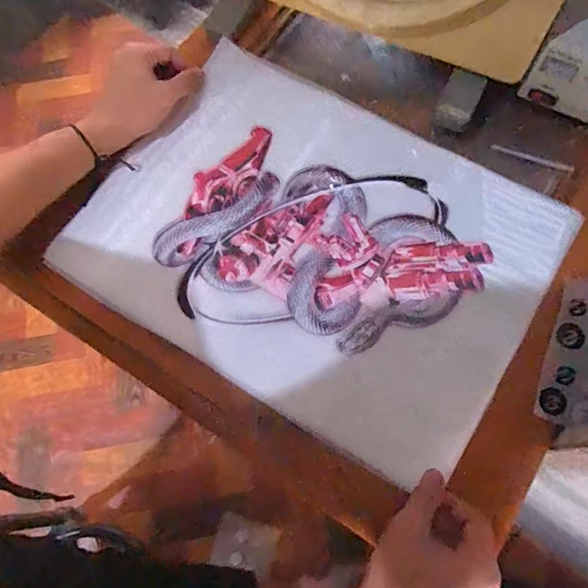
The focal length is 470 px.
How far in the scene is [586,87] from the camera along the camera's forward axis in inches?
18.84

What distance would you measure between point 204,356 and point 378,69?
408 millimetres

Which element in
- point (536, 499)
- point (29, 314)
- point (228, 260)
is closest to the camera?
point (228, 260)

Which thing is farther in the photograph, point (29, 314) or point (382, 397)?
point (29, 314)

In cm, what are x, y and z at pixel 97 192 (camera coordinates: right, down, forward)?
(-21.4, -11.1, 51.6)

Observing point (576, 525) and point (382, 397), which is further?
point (576, 525)

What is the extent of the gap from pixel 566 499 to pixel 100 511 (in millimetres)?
860

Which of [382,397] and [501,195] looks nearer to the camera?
[382,397]

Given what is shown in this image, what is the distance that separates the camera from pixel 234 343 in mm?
455

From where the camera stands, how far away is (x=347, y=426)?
1.371ft

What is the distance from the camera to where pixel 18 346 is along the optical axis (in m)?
1.077

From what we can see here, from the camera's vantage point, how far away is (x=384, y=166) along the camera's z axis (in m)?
0.515

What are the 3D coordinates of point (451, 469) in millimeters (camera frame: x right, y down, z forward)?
(136, 151, 399)

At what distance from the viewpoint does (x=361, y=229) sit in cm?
49.1

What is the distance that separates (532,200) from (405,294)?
17.9 cm

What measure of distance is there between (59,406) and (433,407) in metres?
0.883

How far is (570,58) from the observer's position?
480mm

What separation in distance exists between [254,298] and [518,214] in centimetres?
29.0

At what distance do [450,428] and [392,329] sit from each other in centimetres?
10.3

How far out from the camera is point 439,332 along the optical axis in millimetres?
448

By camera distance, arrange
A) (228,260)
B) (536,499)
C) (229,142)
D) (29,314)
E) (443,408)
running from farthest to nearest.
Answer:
(29,314) > (536,499) > (229,142) > (228,260) > (443,408)

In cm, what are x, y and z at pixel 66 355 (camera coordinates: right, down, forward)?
(-51.8, 14.1, 106.5)

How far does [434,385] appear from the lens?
43.0 centimetres
